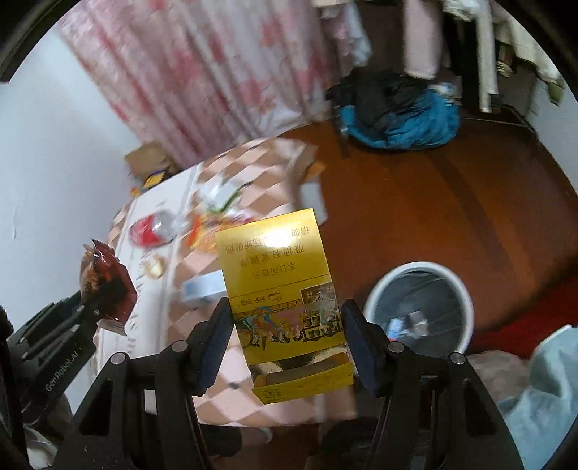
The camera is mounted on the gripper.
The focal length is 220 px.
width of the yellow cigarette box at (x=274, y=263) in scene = 5.2 cm
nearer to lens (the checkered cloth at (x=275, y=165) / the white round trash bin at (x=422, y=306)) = the checkered cloth
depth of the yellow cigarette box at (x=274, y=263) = 11.1 cm
